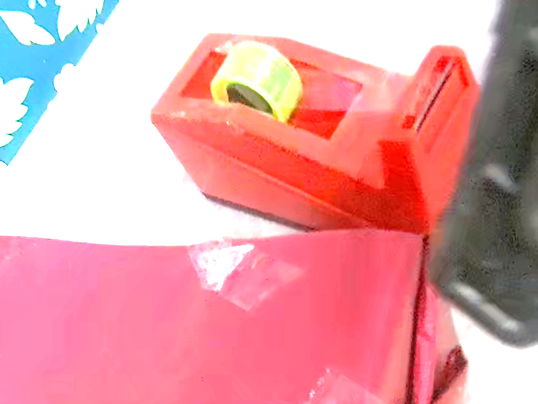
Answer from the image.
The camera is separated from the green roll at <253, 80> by two hundred forty-one millimetres.
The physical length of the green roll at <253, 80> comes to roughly thirty-eight millimetres.
